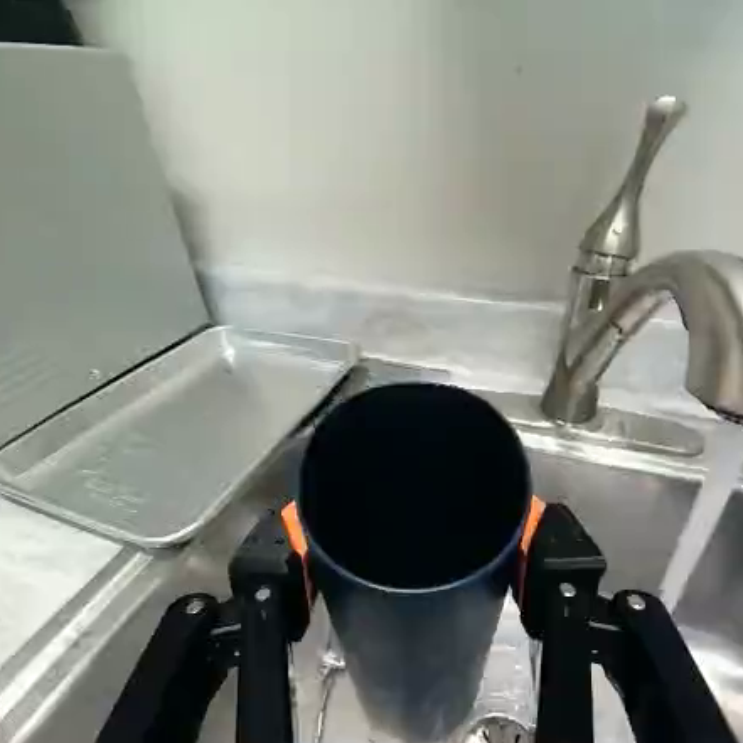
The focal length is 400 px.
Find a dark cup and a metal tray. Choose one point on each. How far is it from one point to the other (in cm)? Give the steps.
Dark cup: at (416, 475), depth: about 18.2 cm
Metal tray: at (135, 464), depth: about 37.5 cm
Difference across the image: about 26.1 cm
Depth difference = 37.5 - 18.2 = 19.3 cm
Distance = sqrt(difference across the image^2 + depth difference^2) = sqrt(26.1^2 + 19.3^2) = 32.5 cm
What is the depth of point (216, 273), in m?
0.56
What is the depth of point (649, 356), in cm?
43.7
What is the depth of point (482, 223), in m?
0.44
